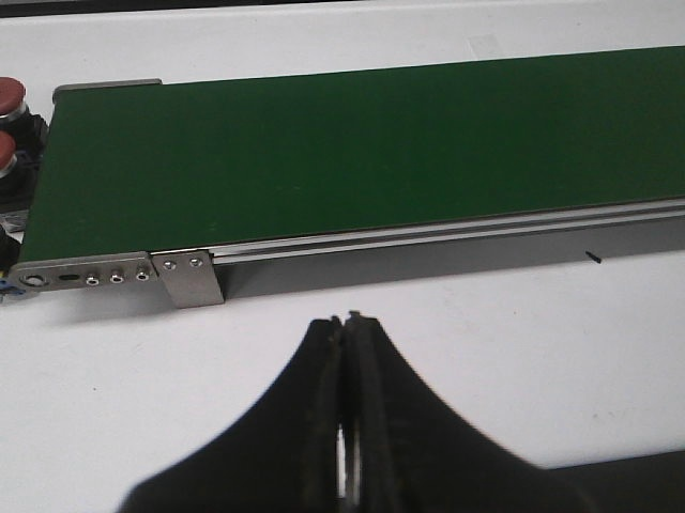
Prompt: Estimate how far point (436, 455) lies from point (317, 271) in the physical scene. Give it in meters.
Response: That's roughly 0.32 meters.

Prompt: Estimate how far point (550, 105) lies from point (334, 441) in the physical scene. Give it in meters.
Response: That's roughly 0.37 meters.

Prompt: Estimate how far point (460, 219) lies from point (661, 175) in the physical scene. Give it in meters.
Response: That's roughly 0.15 meters.

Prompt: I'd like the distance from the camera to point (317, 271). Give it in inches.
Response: 15 inches or so.

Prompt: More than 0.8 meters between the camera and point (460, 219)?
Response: No

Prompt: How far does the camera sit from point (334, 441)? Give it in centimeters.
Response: 8 centimeters from the camera.

